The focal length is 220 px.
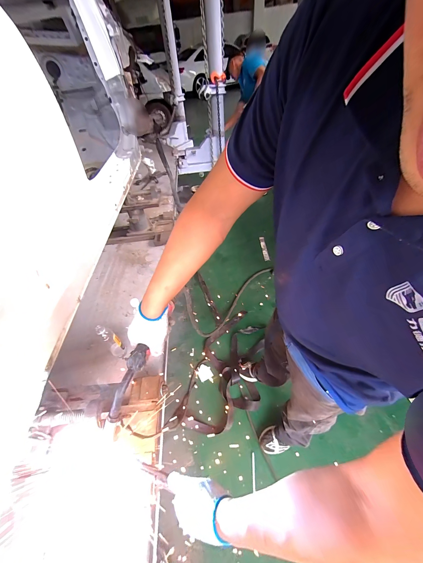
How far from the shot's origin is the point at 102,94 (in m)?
1.541

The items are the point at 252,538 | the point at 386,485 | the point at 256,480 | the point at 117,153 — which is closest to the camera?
the point at 386,485

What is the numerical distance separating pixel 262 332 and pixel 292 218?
128.3 centimetres

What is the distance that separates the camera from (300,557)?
0.284 meters

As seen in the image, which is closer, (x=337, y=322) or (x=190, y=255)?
(x=337, y=322)

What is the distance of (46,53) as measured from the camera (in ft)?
4.379

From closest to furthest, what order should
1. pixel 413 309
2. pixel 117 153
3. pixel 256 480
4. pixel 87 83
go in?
pixel 413 309 → pixel 256 480 → pixel 117 153 → pixel 87 83

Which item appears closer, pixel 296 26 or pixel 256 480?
pixel 296 26

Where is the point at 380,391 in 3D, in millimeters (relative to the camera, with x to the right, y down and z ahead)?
(314, 205, 406)

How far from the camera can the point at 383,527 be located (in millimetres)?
235

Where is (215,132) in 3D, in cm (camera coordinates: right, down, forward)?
(4.4, -161.5, 237.3)

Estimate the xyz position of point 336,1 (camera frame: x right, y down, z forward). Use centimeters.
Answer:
(10.0, -22.4, 17.5)

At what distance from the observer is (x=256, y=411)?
3.793 feet

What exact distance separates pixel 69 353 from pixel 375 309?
1060 mm

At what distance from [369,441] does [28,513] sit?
1.288m

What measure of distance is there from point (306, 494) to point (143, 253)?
4.193 feet

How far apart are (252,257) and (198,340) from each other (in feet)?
2.821

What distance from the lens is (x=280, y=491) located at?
33.4 cm

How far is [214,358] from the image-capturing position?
139.1cm

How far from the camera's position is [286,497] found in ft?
1.042

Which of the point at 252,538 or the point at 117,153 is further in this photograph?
the point at 117,153

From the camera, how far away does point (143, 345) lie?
476 mm

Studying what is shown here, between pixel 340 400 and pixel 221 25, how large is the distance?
2872 millimetres
